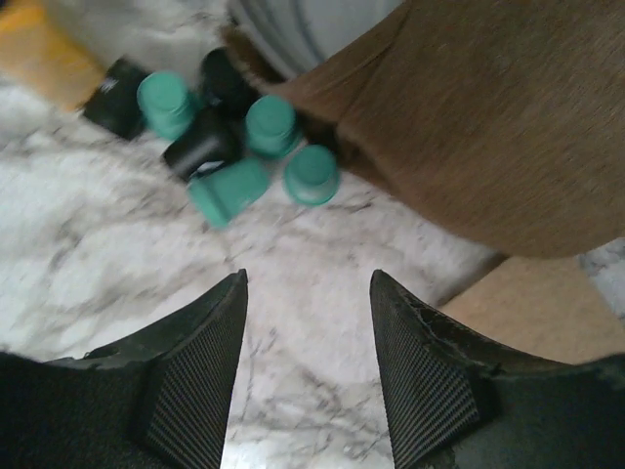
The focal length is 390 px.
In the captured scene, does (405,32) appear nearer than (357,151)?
Yes

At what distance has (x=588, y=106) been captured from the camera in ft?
0.453

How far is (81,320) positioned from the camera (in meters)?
0.245

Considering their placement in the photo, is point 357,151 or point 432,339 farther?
point 357,151

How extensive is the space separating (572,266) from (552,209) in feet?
0.298

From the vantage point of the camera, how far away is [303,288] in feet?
0.838

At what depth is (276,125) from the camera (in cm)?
21.4

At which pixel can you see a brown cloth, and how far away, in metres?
(488, 117), 0.155 metres

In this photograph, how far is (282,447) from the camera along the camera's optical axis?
0.254 metres

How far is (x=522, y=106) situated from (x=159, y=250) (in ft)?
0.709

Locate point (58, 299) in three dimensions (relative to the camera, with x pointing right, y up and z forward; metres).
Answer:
(-0.165, -0.040, 0.244)

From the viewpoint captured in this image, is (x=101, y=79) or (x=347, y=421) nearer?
(x=101, y=79)

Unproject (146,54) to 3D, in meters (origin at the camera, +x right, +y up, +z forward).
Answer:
(-0.110, 0.120, 0.249)

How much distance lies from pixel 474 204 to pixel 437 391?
0.477 ft

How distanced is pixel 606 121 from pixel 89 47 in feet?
0.824

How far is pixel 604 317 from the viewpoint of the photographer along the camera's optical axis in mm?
250

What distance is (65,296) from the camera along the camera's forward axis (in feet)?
0.801

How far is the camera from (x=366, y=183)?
25.8 centimetres
